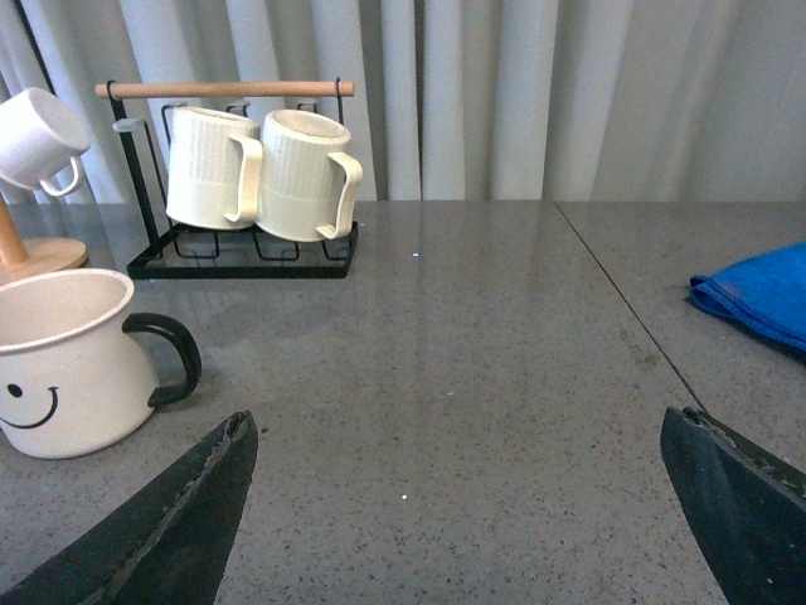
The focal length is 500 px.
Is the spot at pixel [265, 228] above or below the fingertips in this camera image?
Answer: above
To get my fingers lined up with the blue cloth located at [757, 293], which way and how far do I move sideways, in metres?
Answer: 0.293 m to the right
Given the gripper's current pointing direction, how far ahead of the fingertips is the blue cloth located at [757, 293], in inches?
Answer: approx. 11.8 in
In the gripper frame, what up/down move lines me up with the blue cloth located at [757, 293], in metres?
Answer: 0.131 m down
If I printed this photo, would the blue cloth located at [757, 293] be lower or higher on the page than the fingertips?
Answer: higher
